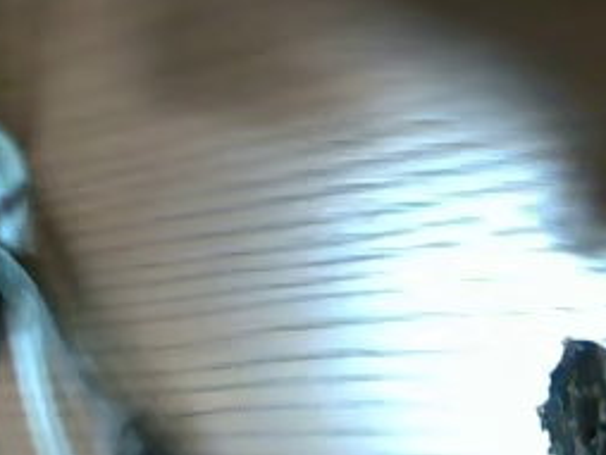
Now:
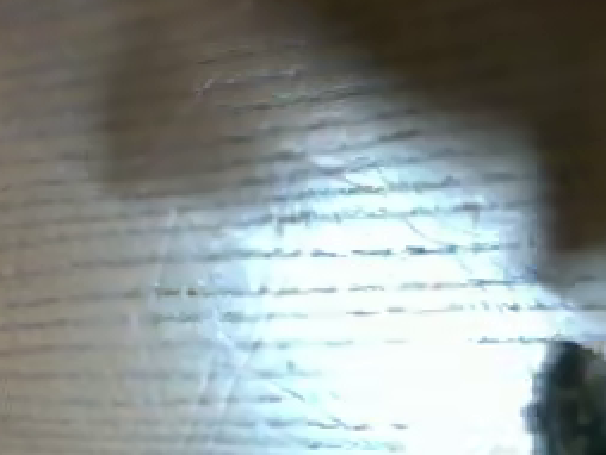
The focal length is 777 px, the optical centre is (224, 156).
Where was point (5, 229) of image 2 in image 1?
[199, 299]
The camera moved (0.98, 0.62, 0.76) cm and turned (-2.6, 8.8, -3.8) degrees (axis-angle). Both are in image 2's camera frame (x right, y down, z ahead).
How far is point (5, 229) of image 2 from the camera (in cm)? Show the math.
Match in image 1: (199, 299)
Lens distortion: small
With the camera's turn undone = (199, 299) rotated by (2.6, -8.8, 3.8) degrees = (70, 259)
Disparity in x = 70 - 5 = 65 px
Pixels from centre = 70 - 224 = -154 px
Depth = (focal length * move right - pixels from centre * move ahead) / disparity = (777 * 0.98 - (-154) * 0.76) / 65 = (761.46 - (-117.04)) / 65 = 878.5 / 65 = 13.5 cm
